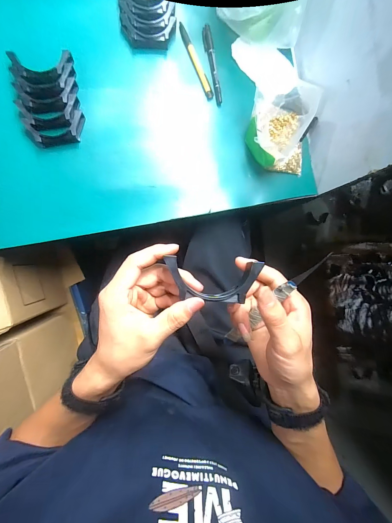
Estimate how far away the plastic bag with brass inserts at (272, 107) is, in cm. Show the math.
Opposite edges: (274, 47), (274, 172)
Actual size: about 21.2 cm
Size in pixels = 172 - 47 = 125 px
Focal length: about 240 px
Depth = focal length * actual size / size in pixels = 240 * 21.2 / 125 = 40.7 cm
